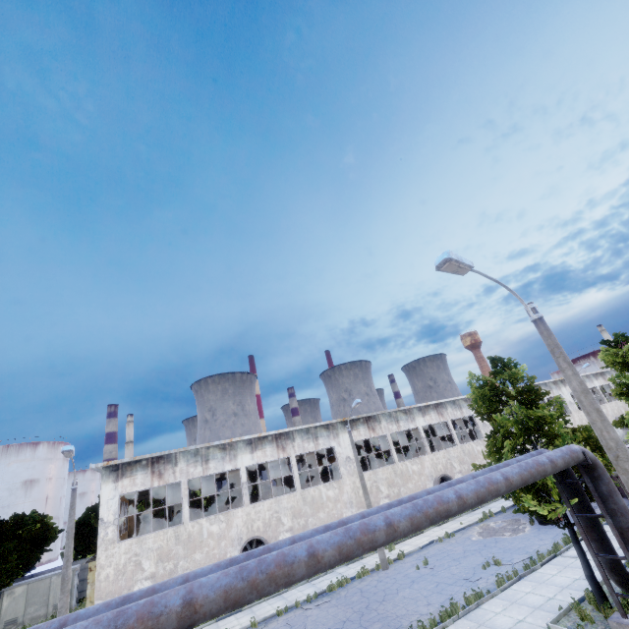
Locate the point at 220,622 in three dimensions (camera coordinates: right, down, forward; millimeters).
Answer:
(-5502, 18063, 18438)

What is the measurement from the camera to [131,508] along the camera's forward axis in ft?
112

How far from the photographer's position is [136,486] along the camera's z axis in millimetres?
20812

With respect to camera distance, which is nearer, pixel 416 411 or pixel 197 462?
pixel 197 462

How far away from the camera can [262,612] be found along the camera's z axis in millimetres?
18297

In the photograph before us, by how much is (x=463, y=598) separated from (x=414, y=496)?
10.5 m

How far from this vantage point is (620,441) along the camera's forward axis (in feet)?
20.6

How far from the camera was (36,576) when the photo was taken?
3234 centimetres

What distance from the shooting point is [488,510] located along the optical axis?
84.6 ft

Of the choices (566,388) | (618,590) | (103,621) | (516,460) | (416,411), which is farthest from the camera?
(566,388)

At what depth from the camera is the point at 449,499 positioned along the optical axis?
25.3ft

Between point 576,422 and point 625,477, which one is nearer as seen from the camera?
point 625,477

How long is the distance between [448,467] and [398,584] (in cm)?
1580

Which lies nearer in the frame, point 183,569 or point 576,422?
point 183,569

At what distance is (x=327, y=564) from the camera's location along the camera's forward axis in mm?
6074

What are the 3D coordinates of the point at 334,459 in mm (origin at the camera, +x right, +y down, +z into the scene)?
(2178, 15672, 34000)

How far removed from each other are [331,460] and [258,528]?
44.7ft

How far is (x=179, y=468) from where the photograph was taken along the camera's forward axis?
2225cm

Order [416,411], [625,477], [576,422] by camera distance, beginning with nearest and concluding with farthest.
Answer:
1. [625,477]
2. [416,411]
3. [576,422]

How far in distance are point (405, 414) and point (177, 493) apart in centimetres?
2147

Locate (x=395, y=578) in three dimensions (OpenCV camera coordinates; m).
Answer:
(4.73, 15.38, 18.33)

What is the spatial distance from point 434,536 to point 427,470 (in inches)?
237

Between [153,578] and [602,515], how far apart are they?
2302 cm
